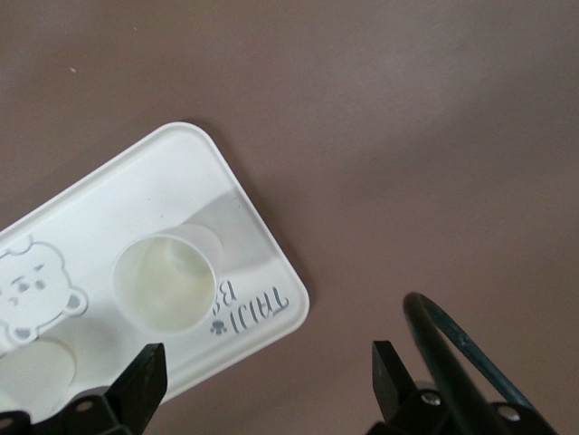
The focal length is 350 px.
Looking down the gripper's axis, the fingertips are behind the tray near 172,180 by 0.158 m.
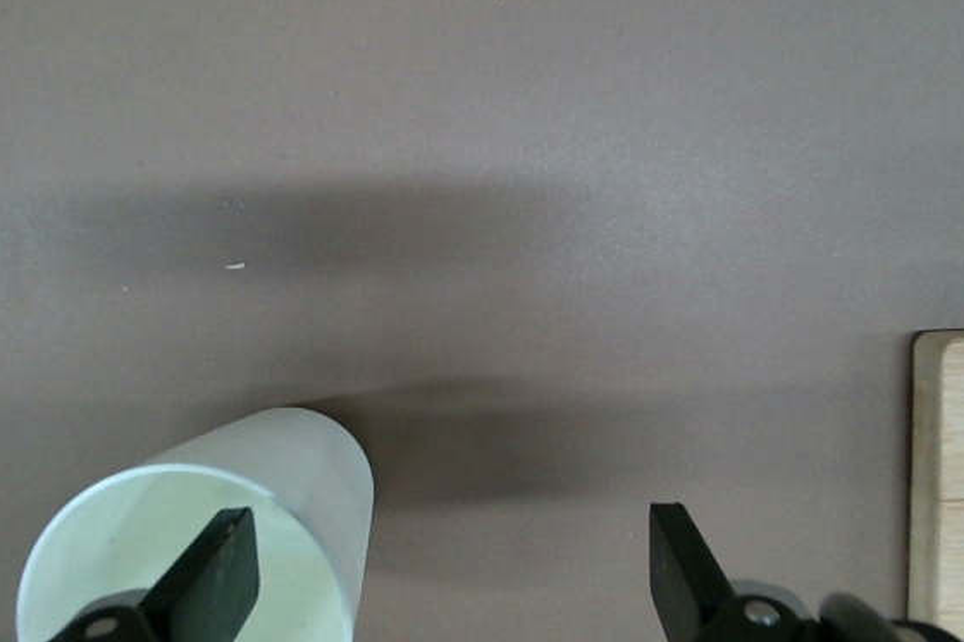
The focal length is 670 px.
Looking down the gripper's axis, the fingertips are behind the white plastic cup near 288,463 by 0.006 m.
